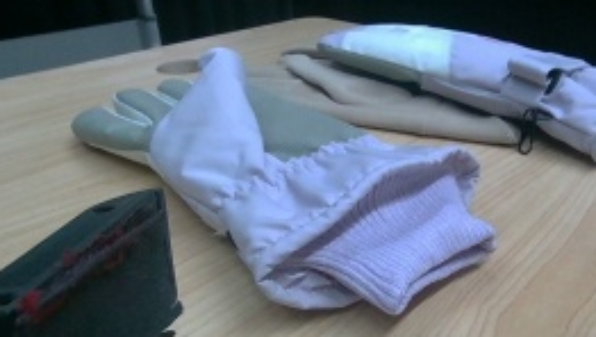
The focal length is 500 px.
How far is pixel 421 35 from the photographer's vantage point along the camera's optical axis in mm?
359

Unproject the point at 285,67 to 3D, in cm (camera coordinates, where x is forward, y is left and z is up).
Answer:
(41.6, 0.9, 8.3)

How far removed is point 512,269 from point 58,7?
1540 millimetres

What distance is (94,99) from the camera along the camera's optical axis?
0.416 m

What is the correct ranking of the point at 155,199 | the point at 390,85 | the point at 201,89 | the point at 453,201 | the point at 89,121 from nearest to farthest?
the point at 155,199, the point at 453,201, the point at 201,89, the point at 89,121, the point at 390,85

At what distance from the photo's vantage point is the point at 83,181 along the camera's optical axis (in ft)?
0.954

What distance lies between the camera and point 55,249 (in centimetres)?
7.4

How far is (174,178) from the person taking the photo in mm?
242

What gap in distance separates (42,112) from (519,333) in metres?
0.363

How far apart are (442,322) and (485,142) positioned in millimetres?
167

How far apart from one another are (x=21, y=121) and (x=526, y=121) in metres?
0.347

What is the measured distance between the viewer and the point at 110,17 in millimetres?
1566

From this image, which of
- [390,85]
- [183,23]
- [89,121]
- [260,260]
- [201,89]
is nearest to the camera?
[260,260]

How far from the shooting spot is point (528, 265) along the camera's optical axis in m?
0.198

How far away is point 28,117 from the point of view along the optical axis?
0.384 m

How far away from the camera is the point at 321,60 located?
1.374 feet

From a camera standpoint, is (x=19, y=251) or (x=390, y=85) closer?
(x=19, y=251)

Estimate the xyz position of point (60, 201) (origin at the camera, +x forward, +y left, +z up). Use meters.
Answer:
(0.272, 0.121, -0.018)

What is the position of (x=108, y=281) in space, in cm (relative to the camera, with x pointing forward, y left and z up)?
(7.7, 2.8, -1.7)

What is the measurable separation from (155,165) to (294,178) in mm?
86

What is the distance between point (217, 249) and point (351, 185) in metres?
0.075

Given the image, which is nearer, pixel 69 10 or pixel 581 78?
pixel 581 78

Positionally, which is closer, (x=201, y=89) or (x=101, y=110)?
(x=201, y=89)
